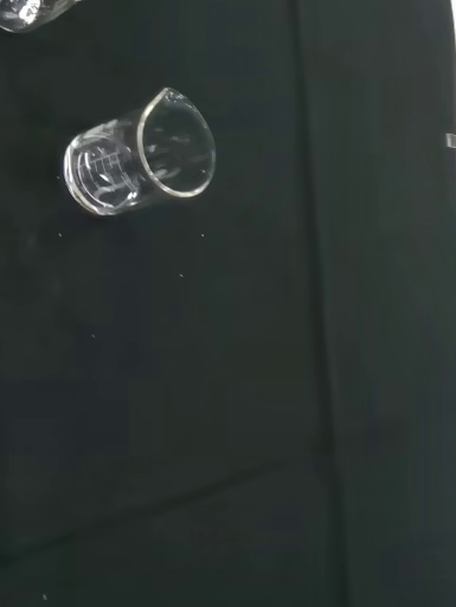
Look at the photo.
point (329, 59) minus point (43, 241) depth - 256 mm
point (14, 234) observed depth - 508 mm
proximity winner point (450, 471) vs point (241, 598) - point (241, 598)
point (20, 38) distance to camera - 521 mm
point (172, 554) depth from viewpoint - 588 mm
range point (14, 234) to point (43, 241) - 22 mm
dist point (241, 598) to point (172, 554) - 95 mm
